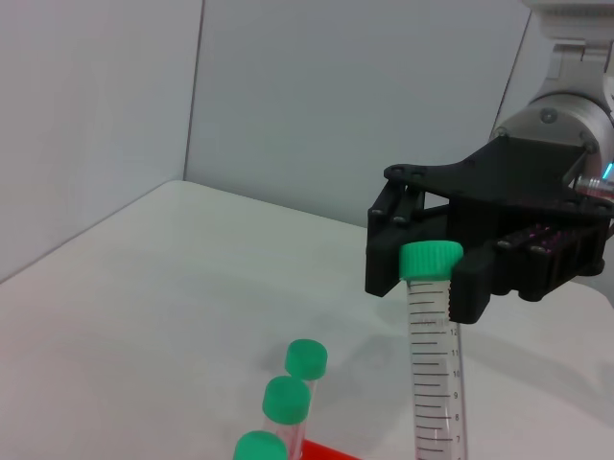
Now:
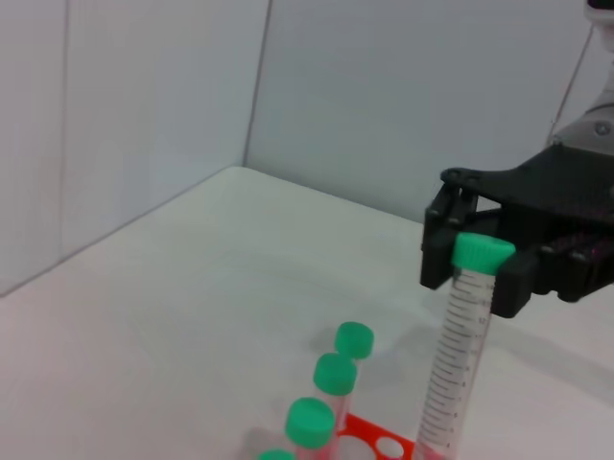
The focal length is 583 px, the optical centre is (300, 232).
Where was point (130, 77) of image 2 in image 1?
[50, 87]
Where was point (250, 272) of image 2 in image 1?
[194, 291]
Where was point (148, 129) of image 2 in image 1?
[74, 143]
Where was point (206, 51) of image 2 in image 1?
[135, 59]
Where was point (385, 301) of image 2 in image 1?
[337, 312]
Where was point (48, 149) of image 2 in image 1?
out of view
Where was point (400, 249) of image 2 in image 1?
[350, 257]
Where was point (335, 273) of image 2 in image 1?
[284, 286]
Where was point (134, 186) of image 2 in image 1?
[62, 205]
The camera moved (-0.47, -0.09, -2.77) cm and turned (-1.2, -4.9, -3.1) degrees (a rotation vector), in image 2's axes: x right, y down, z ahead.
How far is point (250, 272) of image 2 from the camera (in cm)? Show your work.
Match in image 1: (194, 291)
Lens distortion: small
Corrected for the turn = (194, 291) rotated by (1.2, 4.9, 3.1) degrees = (242, 274)
Shift in x = 242 − 250 = -8 px, too small to triangulate
Estimated depth ≈ 57.3 cm
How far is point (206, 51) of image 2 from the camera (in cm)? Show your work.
Match in image 1: (135, 59)
Lens distortion: small
Corrected for the turn = (135, 59) rotated by (1.2, 4.9, 3.1) degrees = (197, 42)
Shift in x = 197 − 206 = -9 px, too small to triangulate
Estimated depth ≈ 63.2 cm
